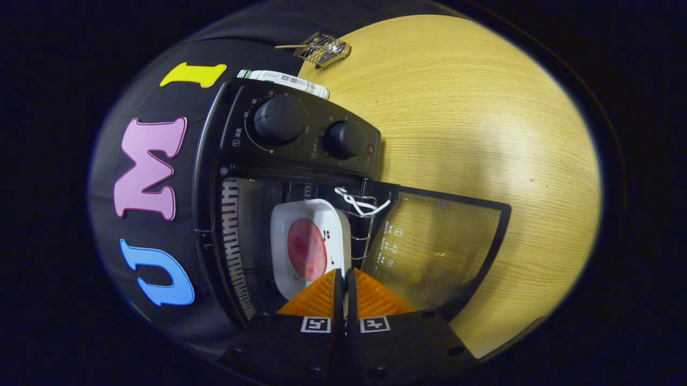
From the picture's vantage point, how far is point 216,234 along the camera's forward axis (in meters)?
0.09

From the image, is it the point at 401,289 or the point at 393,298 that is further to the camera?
the point at 401,289

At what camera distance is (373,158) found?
0.19m

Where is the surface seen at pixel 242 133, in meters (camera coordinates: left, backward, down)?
(0.066, -0.089, -0.048)

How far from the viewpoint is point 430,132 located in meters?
0.18

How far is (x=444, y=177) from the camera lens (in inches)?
6.67

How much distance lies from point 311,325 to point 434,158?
20.2 cm

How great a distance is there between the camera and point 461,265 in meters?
0.15

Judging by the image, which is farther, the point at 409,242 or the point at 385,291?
the point at 409,242

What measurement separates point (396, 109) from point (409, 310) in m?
0.25

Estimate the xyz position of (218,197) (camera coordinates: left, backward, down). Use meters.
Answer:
(0.085, -0.093, -0.002)

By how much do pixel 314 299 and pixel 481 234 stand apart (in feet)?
0.54

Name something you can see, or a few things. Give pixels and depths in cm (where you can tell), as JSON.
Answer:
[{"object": "toaster oven", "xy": [290, 177], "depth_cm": 13.2}, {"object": "wire rack", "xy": [365, 230]}, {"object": "white box", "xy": [284, 80], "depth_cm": 23.3}, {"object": "door", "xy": [440, 242], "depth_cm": 16.9}, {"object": "wooden desk", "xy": [473, 118], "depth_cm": 13.6}, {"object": "white dish", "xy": [337, 250]}]

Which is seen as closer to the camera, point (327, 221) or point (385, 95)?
point (327, 221)

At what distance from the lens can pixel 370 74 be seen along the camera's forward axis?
0.23 meters

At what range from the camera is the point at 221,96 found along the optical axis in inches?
2.77

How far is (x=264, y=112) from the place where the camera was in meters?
0.09

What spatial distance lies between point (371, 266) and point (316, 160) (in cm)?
18.3
